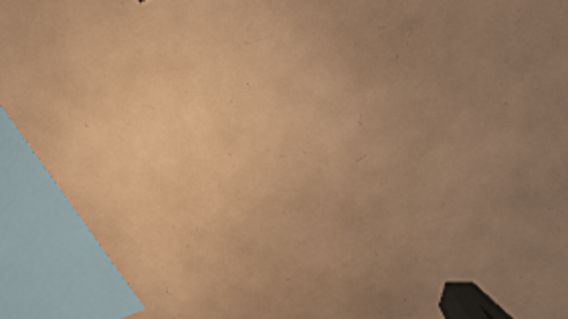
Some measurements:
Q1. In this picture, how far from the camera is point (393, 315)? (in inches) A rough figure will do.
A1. about 16 inches

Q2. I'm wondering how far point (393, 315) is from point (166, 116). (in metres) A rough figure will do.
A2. about 0.21 metres

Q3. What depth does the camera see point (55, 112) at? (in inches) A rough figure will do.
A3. about 12 inches

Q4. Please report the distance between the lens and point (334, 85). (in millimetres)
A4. about 312 millimetres

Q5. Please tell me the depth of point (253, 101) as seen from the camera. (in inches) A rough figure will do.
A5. about 12 inches

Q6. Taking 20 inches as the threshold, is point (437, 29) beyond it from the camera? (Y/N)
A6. N

